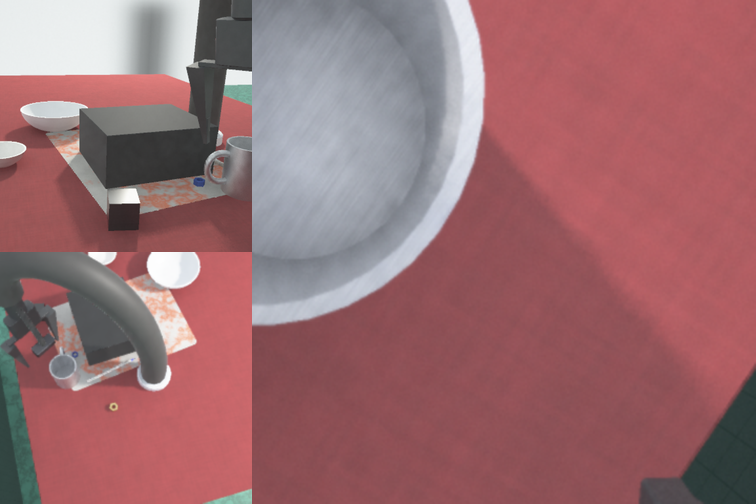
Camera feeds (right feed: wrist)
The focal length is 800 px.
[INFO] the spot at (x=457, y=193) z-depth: 5 inches
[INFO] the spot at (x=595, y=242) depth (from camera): 8 inches
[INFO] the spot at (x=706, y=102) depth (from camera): 8 inches
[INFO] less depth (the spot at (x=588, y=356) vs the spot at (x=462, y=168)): the spot at (x=462, y=168)
